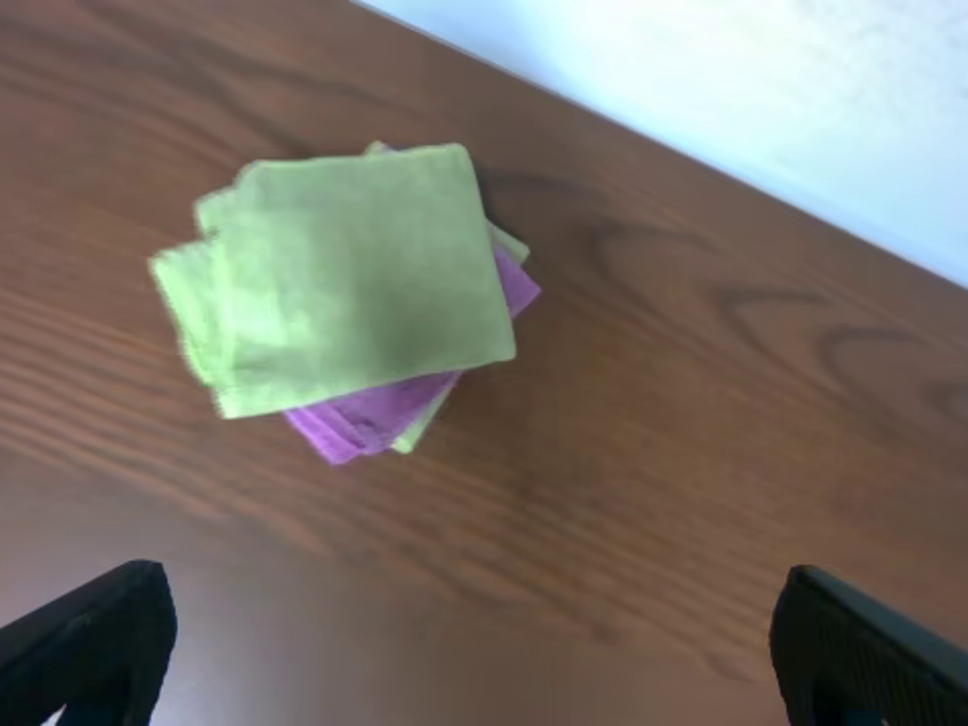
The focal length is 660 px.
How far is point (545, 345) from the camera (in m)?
0.430
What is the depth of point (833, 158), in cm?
50.2
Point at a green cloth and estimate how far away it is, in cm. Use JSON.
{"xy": [333, 295], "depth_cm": 31.4}
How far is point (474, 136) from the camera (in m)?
0.453
